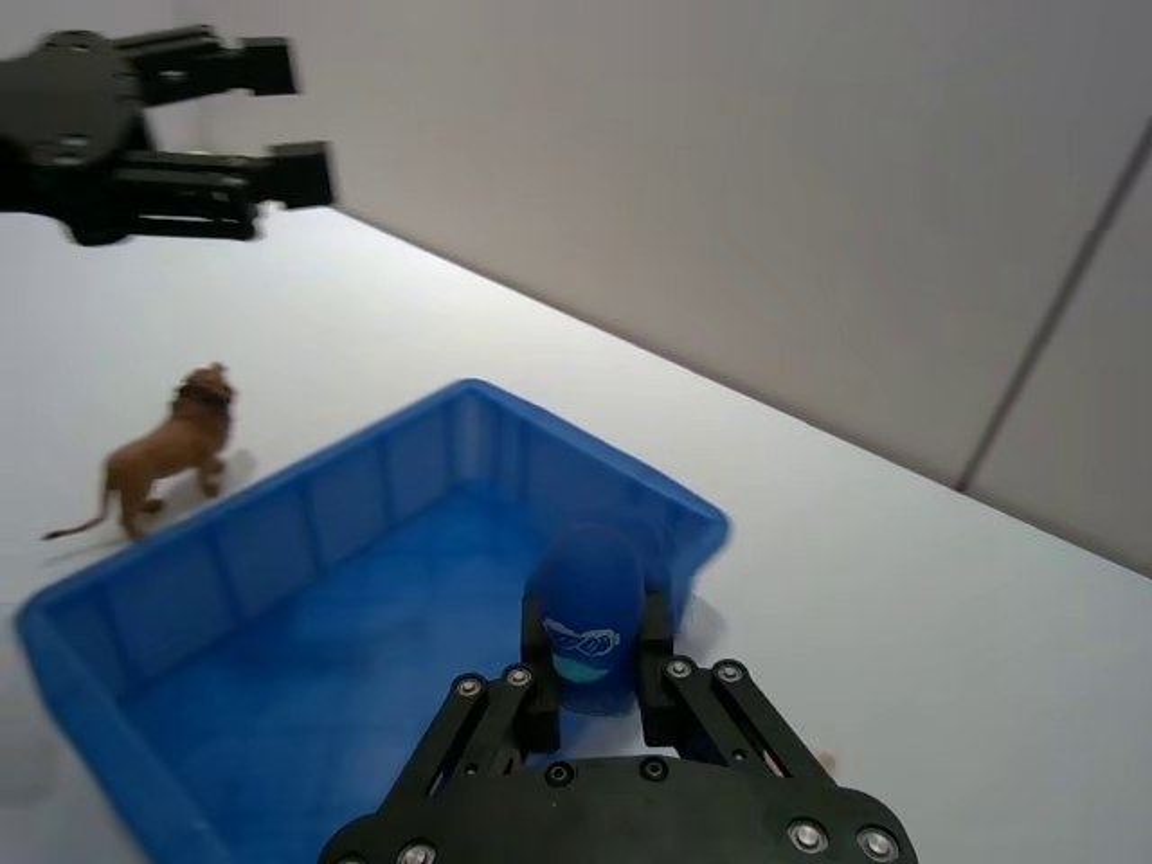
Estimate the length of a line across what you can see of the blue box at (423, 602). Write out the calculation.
Physical span ≈ 25.0 cm
Edges: (92, 770), (668, 479)
Span in pixels = √((668 - 92)² + (770 - 479)²) = 645 px
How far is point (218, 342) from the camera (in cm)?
55.2
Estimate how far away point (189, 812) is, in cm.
20.8
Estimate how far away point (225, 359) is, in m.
0.54
